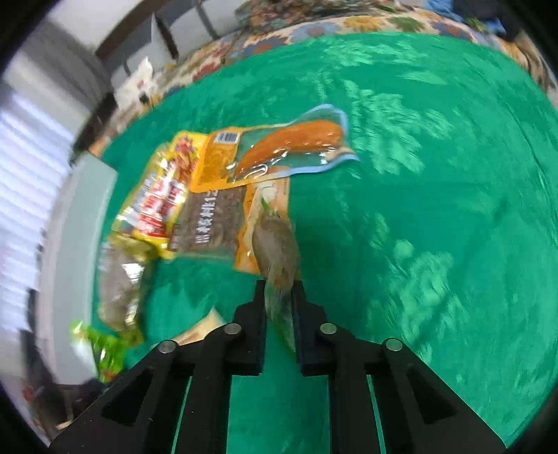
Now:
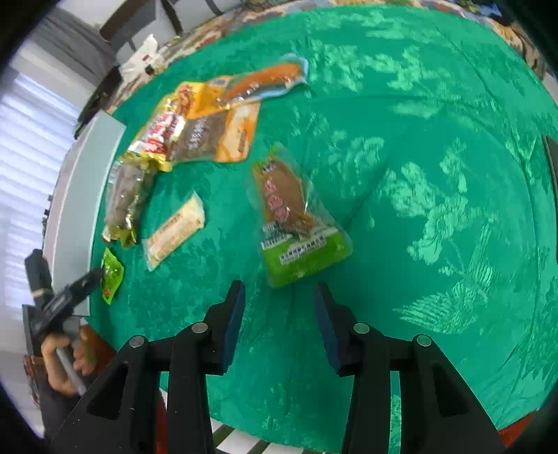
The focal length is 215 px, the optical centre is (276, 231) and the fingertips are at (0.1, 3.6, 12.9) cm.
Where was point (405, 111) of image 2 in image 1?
[470, 206]
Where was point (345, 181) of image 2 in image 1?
[408, 314]
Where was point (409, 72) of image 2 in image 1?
[466, 140]
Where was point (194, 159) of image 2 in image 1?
[205, 255]
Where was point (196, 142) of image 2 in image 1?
[206, 233]
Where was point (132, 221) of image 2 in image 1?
[133, 319]
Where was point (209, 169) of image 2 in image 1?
[228, 274]
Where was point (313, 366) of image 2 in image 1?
out of view
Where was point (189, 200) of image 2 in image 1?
[207, 316]
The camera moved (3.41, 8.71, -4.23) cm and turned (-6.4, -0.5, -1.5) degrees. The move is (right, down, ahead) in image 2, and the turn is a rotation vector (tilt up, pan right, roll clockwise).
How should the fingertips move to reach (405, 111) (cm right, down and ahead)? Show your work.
Same point in image 1: (470, 206)
Lens distortion: too large to triangulate
Depth by eye ≈ 15.6 cm
Right of the camera ≈ 12.5 cm
Down from the camera ≈ -11.6 cm
Offset = (right, down, depth) - fingertips = (12.5, -11.6, 15.6) - (0.1, 3.6, 12.9) = (12.4, -15.2, 2.7) cm
Would closing now pinch that exact spot? no
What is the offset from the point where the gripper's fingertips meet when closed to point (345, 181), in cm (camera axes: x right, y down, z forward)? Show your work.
Same point in image 1: (408, 314)
Lens distortion: too large to triangulate
Depth by eye ≈ 16.7 cm
Right of the camera ≈ 5.7 cm
Down from the camera ≈ -4.1 cm
Offset = (right, down, depth) - fingertips = (5.7, -4.1, 16.7) - (0.1, 3.6, 12.9) = (5.6, -7.7, 3.8) cm
Would closing now pinch that exact spot? no
